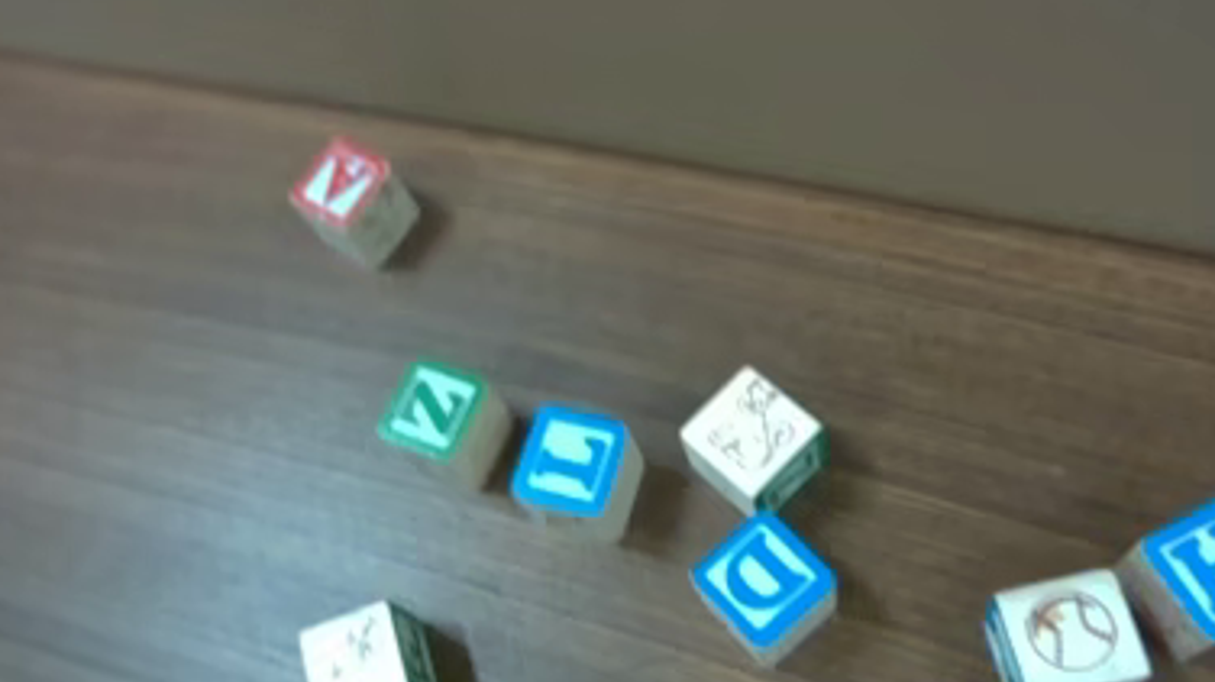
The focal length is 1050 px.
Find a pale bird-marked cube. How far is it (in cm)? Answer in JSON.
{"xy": [748, 434], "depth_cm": 30.6}
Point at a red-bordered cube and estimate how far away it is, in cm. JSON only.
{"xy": [360, 208], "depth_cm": 37.4}
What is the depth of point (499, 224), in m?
0.391
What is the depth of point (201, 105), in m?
0.451
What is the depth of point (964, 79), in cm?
29.2
